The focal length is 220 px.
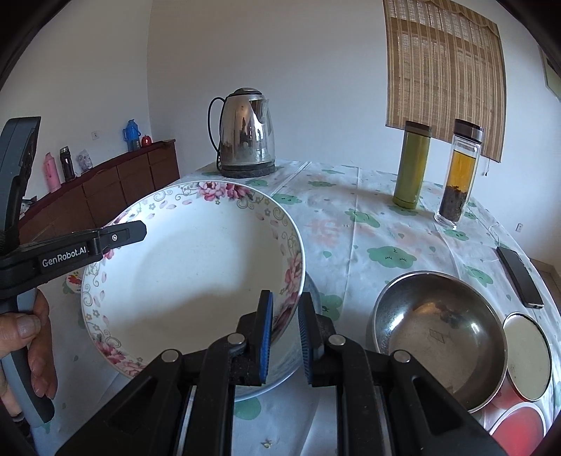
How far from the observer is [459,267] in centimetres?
23.9

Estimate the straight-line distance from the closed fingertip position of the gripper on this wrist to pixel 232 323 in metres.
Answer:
0.042

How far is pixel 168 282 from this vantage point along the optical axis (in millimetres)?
157

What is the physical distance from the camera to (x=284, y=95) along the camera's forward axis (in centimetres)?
146.5

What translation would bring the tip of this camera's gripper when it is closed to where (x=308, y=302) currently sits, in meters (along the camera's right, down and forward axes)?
(0.012, -0.005, -0.022)

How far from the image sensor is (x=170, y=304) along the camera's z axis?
0.481 feet

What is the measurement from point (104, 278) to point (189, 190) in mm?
112

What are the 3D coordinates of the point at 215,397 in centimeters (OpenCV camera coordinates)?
(-1.9, 4.5, 4.8)

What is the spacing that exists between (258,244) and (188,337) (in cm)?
9.0

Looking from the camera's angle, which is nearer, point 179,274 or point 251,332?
point 251,332

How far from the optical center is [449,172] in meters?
0.313

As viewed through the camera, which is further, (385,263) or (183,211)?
(385,263)

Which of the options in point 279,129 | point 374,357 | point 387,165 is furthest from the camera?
point 279,129

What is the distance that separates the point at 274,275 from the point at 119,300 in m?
0.127

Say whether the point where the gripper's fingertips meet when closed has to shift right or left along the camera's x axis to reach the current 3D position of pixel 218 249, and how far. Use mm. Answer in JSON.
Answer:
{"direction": "left", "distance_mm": 55}

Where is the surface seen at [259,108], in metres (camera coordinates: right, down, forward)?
(-0.057, -0.331, 0.463)

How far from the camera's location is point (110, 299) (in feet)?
0.409

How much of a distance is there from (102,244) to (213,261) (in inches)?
3.59

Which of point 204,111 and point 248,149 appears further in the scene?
point 204,111

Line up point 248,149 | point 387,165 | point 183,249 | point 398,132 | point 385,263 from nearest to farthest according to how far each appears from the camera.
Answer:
1. point 183,249
2. point 385,263
3. point 248,149
4. point 398,132
5. point 387,165

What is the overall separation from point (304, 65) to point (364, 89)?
0.512 meters

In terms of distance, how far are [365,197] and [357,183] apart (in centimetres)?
9.0

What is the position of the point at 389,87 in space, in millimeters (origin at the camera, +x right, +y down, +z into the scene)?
(828, -1190, 1197)

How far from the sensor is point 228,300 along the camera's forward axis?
0.151m

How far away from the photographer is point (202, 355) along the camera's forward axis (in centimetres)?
7.2

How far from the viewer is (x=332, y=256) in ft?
0.892

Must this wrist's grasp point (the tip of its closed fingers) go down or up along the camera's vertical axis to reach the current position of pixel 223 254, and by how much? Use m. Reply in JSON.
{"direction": "up", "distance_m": 0.026}
